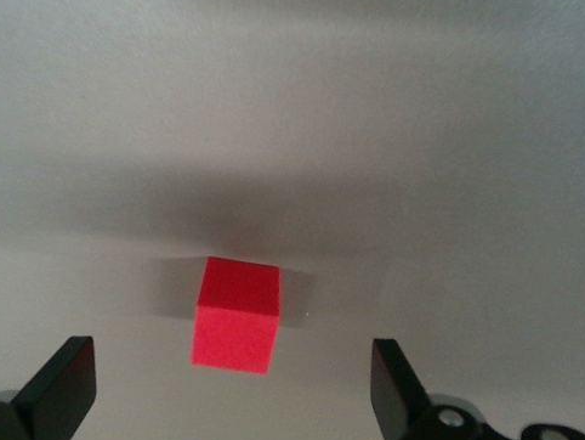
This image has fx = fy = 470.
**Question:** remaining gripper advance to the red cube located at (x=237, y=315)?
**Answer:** 3.0 cm.

